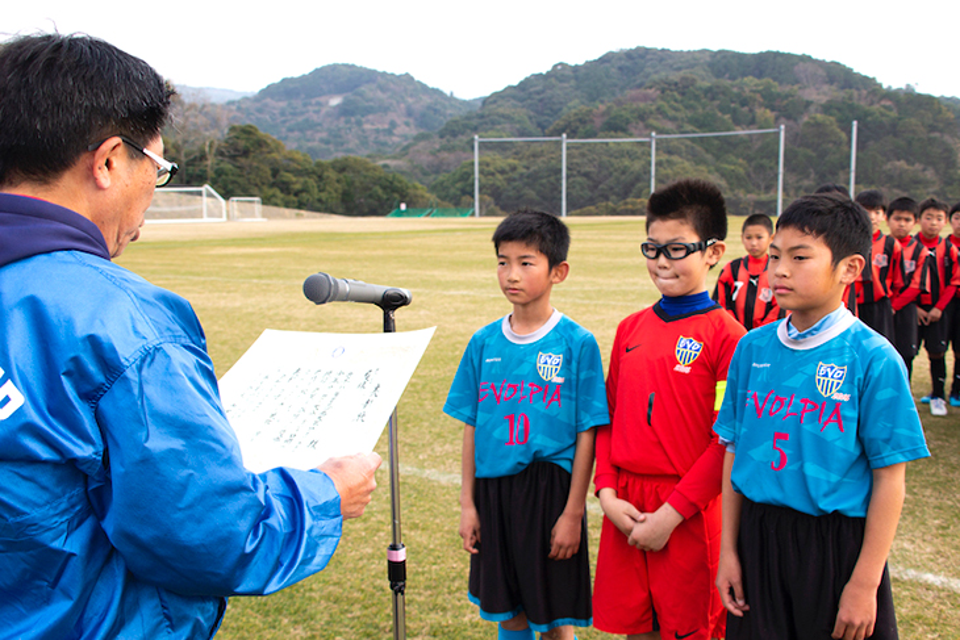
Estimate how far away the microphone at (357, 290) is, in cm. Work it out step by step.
Edge pixels: (302, 287), (411, 294)
Actual size across the view ≈ 23.9 cm
Size in pixels = sqrt((411 - 302)^2 + (294 - 287)^2) = 109 px
Focal length ≈ 700 px
Distance from the camera = focal length * actual size / size in pixels = 700 * 23.9 / 109 = 153.5 cm
